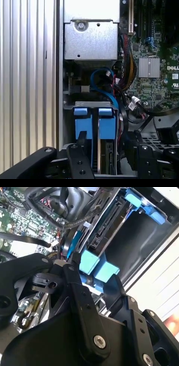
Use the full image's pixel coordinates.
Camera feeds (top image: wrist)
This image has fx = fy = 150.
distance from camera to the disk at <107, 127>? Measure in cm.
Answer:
18.3 centimetres
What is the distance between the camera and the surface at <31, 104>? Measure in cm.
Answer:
34.9 centimetres
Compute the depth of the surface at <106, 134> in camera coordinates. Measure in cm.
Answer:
18.4 centimetres
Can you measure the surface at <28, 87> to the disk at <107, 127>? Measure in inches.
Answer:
9.4 inches
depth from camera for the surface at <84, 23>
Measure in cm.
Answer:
17.3 centimetres
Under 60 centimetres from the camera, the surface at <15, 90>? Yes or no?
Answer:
yes
